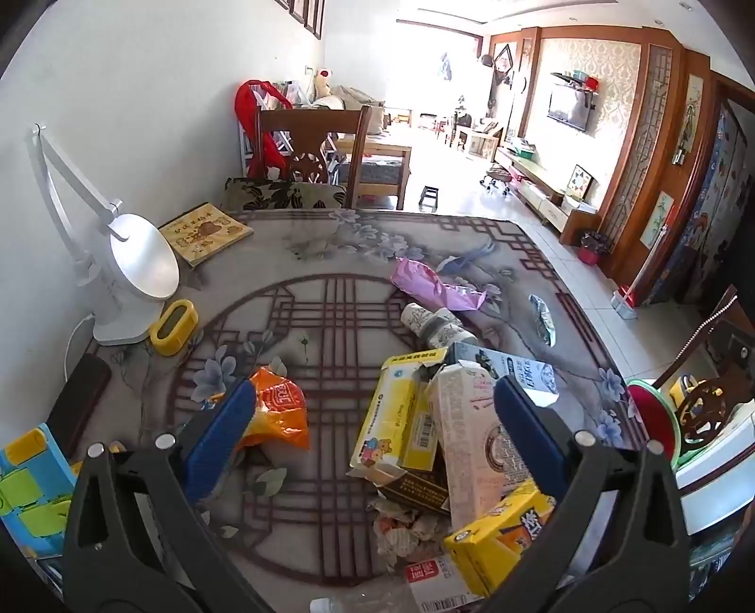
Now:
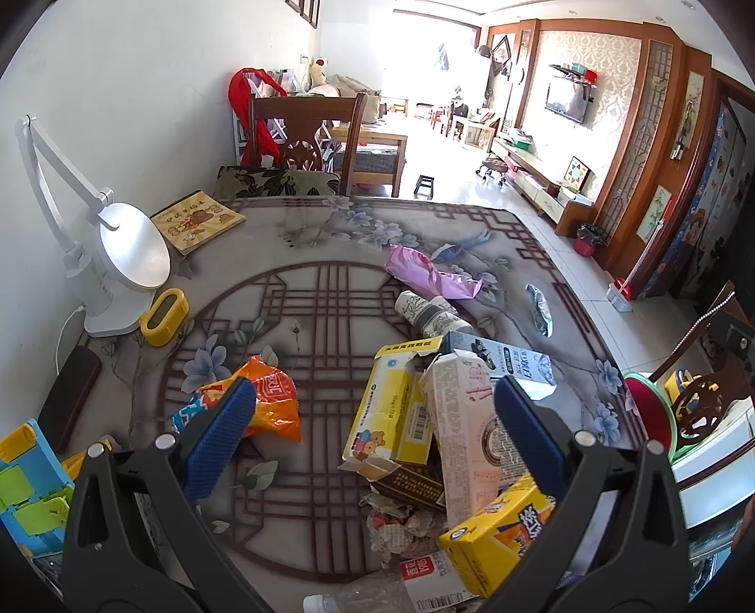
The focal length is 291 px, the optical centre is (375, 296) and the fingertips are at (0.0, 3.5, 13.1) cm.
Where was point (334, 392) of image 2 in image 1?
[342, 402]
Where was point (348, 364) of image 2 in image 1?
[355, 374]
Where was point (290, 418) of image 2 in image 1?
[299, 427]
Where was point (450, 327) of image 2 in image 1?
[455, 338]
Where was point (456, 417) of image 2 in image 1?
[460, 425]
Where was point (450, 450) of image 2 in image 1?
[454, 456]
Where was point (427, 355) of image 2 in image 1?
[432, 366]
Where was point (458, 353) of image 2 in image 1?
[462, 363]
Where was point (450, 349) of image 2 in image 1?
[455, 360]
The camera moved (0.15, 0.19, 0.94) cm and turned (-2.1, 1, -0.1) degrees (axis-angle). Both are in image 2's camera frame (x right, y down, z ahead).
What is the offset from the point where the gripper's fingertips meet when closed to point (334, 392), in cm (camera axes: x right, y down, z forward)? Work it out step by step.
In image 1: (342, 402)
Lens distortion: small
Corrected for the turn = (342, 402) rotated by (2.1, -1, 0.1) degrees = (337, 390)
Disparity in x = 337 - 334 = 3 px, too small to triangulate
Depth ≈ 30.2 cm
Right of the camera ≈ -4.4 cm
Down from the camera ≈ 10.5 cm
From the fingertips = (right, down, depth) - fingertips = (-4.4, 10.5, 30.2) - (0.0, 3.5, 13.1) = (-4.4, 7.0, 17.1) cm
Would closing now pinch that exact spot? no
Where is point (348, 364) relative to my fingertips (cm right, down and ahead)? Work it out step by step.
In image 1: (355, 374)
Lens distortion: small
Corrected for the turn = (355, 374) rotated by (2.1, -1, 0.1) degrees = (350, 363)
Disparity in x = 350 - 348 = 2 px, too small to triangulate
Depth ≈ 33.0 cm
Right of the camera ≈ -3.2 cm
Down from the camera ≈ 7.9 cm
From the fingertips = (right, down, depth) - fingertips = (-3.2, 7.9, 33.0) - (0.0, 3.5, 13.1) = (-3.2, 4.4, 19.9) cm
Would closing now pinch that exact spot? no
